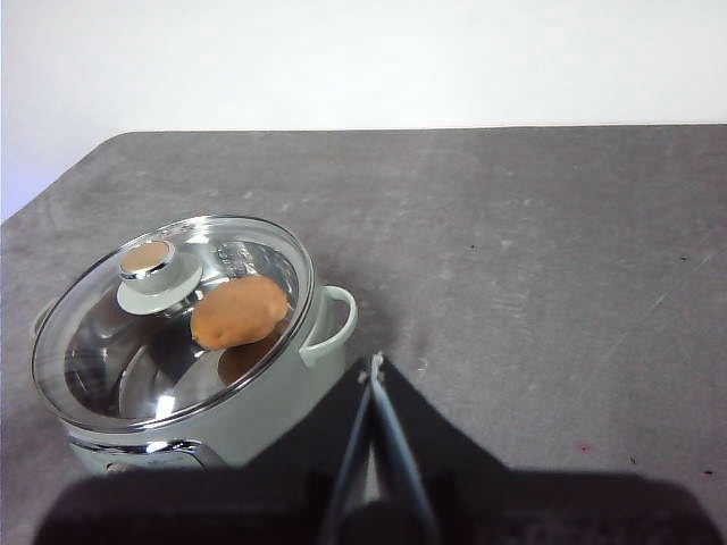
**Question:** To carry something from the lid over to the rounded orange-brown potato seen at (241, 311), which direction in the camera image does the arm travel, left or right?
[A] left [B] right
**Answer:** B

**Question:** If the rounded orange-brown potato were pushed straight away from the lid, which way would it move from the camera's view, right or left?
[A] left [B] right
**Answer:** B

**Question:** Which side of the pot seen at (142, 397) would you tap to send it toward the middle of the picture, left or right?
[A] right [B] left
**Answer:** B

